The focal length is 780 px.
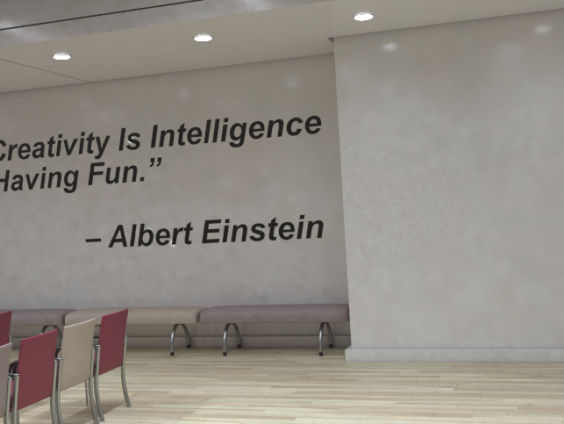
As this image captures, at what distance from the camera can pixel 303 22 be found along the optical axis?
7611mm

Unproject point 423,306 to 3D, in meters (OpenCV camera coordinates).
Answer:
(1.49, 1.00, 8.21)

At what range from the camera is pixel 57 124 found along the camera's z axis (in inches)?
411

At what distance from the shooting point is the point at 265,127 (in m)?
9.57

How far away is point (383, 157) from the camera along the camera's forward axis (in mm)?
8300

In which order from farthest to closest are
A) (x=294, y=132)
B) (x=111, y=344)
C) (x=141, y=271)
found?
(x=141, y=271) > (x=294, y=132) > (x=111, y=344)

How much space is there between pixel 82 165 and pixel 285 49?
332cm

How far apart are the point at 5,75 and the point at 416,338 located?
226 inches

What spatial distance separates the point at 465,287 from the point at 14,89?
6.49 metres

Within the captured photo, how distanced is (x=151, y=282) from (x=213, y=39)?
3.48 m

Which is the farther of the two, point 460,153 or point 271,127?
point 271,127

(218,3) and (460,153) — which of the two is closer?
(218,3)

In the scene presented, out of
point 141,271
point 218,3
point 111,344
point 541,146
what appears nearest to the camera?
point 111,344

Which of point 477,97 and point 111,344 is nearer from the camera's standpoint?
point 111,344

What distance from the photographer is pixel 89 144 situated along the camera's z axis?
10.3 metres

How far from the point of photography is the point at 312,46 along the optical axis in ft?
28.8

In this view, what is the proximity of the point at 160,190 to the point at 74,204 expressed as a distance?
4.22 feet

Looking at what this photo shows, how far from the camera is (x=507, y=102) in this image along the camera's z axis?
26.0 ft

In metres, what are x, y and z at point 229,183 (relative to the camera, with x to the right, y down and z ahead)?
(-0.66, -0.36, 9.74)

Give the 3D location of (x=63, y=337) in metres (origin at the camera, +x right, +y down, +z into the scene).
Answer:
(-1.69, 0.97, 6.02)

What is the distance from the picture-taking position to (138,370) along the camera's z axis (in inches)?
338

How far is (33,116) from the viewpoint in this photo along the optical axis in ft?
34.6

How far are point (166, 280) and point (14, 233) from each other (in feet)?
7.76
